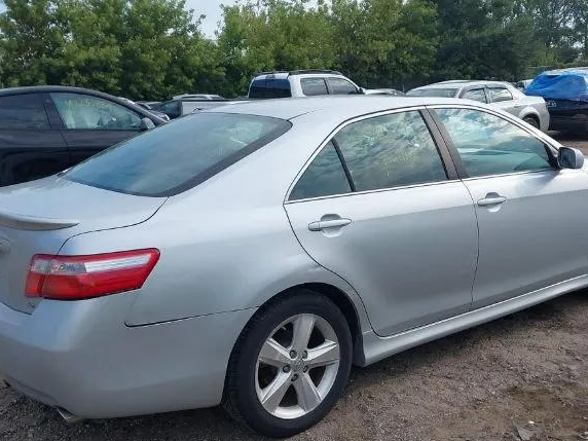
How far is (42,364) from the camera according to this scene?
2.91 meters

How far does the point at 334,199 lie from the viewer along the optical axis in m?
3.56

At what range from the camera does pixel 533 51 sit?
3453 centimetres

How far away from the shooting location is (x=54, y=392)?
9.67 feet

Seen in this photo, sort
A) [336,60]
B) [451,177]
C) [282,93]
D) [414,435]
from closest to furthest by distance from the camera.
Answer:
[414,435] < [451,177] < [282,93] < [336,60]

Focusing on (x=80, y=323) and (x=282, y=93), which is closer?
(x=80, y=323)

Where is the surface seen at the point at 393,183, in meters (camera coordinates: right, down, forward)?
(0.52, -0.19, 3.86)

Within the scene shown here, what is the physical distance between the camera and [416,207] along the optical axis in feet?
12.6

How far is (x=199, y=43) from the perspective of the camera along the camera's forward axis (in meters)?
26.3

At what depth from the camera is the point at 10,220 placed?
3156mm

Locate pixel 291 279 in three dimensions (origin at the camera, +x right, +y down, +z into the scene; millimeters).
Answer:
(-11, 260, 3244)

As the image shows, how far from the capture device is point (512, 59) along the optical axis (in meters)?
34.4

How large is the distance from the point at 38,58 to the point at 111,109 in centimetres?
1674

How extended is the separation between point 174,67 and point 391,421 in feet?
78.3

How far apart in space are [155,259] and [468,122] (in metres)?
2.28

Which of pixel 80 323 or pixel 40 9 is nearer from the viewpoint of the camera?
pixel 80 323

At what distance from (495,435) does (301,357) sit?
989 mm

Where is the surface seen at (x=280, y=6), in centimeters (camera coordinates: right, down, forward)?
(-57, -887, 3076)

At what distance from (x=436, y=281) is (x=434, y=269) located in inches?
2.6

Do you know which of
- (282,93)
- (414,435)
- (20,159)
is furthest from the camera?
(282,93)

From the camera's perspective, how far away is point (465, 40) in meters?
34.0

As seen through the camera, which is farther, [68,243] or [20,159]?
[20,159]

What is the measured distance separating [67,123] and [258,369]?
593 centimetres
